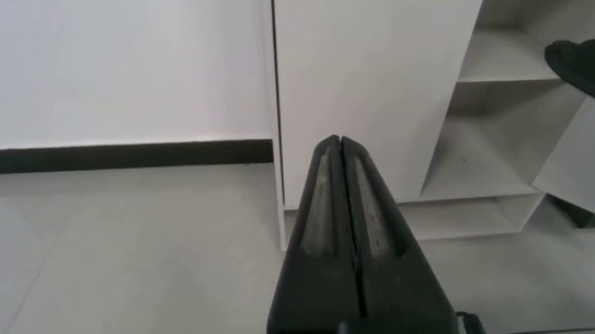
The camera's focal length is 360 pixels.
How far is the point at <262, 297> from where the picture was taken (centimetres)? 36.6 cm
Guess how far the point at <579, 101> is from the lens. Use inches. 13.0 in
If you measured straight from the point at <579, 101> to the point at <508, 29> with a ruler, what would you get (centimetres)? 12.8 cm
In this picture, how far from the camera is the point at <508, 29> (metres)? 0.406 m
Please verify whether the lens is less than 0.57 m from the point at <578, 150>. yes
